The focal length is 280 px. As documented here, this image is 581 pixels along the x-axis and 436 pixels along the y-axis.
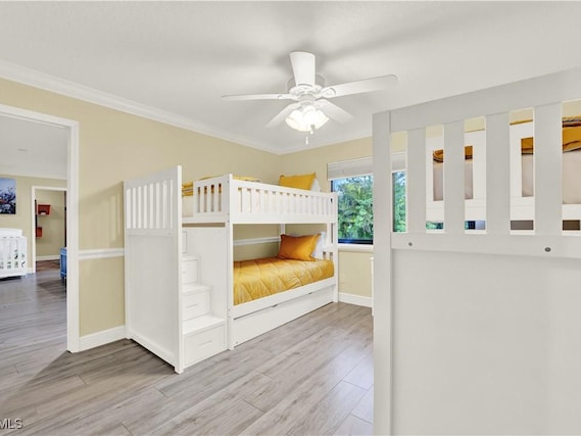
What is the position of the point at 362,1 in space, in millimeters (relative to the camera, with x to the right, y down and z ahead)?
(386, -1161, 1547)

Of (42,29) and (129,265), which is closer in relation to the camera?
(42,29)

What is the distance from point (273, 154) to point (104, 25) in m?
3.07

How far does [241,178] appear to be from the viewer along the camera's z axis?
275 cm

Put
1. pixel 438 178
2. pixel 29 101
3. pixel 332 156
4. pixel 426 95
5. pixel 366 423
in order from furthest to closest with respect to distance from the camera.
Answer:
pixel 332 156 > pixel 426 95 > pixel 29 101 > pixel 366 423 > pixel 438 178

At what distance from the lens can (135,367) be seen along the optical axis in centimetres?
213

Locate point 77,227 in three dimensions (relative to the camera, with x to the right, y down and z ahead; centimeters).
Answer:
(-187, 8, 242)

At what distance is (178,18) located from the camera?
1.63 metres

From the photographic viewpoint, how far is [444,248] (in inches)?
35.6

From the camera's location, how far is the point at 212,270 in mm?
2579

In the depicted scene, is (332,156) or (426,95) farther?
(332,156)

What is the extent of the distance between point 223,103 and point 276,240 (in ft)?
7.68

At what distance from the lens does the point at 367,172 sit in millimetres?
3820

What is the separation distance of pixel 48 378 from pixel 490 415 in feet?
8.57

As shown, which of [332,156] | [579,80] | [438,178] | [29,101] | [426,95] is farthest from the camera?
[332,156]

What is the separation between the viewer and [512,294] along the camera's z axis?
82 cm

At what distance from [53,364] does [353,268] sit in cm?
325

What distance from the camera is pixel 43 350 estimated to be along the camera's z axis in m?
2.36

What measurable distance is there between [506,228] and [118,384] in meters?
2.35

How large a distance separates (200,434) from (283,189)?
2255 millimetres

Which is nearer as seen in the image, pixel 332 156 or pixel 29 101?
pixel 29 101

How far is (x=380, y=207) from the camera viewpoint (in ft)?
3.31

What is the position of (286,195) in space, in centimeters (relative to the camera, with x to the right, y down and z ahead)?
(-5, -25, 322)
